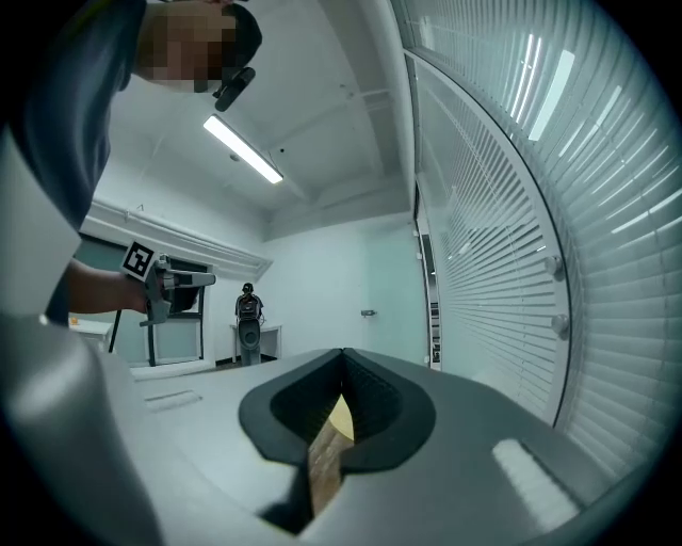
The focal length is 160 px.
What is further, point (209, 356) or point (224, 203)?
point (224, 203)

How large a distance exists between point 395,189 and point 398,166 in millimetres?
479

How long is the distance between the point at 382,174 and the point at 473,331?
2722mm

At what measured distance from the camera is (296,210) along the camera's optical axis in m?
3.177

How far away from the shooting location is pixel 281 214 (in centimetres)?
334.6

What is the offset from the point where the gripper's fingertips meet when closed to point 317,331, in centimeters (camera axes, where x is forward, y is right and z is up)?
(240.1, -39.3, -88.4)

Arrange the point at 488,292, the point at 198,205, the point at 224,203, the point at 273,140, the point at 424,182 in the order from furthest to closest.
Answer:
1. the point at 224,203
2. the point at 198,205
3. the point at 273,140
4. the point at 424,182
5. the point at 488,292

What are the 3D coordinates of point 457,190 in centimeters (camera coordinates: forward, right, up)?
(60.4, 53.8, 38.5)

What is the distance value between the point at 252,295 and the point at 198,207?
1.849m

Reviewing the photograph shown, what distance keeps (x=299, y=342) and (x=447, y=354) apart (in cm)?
229.8

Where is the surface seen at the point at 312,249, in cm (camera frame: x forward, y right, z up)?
(279.1, -51.1, 42.9)

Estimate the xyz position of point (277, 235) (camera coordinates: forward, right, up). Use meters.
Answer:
(3.272, -1.376, 0.820)

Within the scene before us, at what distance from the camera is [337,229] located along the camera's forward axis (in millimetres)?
2649

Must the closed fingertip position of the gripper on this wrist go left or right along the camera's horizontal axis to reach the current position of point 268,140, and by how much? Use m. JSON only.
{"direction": "left", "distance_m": 1.051}

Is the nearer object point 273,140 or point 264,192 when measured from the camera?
point 273,140

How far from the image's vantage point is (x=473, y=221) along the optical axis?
0.521 meters

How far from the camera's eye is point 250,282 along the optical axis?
3.178 metres

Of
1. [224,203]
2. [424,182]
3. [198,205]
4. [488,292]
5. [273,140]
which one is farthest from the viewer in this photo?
[224,203]

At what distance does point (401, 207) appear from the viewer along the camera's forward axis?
2305 mm

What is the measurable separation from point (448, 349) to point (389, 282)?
51.26 inches

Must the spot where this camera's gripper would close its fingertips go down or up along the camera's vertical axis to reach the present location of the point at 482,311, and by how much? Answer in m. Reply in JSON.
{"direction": "down", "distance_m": 0.100}

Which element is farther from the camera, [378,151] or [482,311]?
[378,151]

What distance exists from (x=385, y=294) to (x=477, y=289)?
162.6 centimetres

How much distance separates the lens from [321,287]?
8.536ft

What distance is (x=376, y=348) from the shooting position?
208.2cm

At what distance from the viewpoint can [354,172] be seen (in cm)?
260.6

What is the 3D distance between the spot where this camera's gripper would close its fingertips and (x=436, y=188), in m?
1.208
